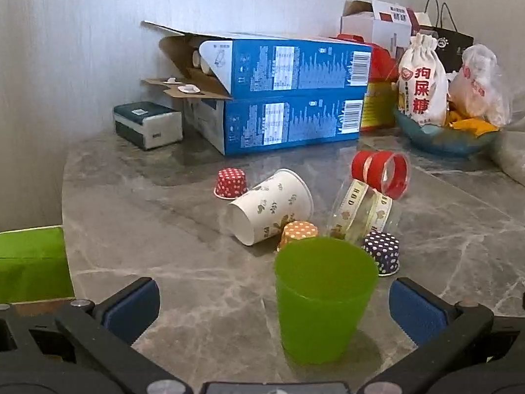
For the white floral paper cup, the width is 5.4 cm.
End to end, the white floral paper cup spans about 10.0 cm.
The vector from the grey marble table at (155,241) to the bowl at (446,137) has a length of 55.1 cm.
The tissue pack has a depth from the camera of 63.1 cm.
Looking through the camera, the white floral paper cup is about 39.0 cm away.
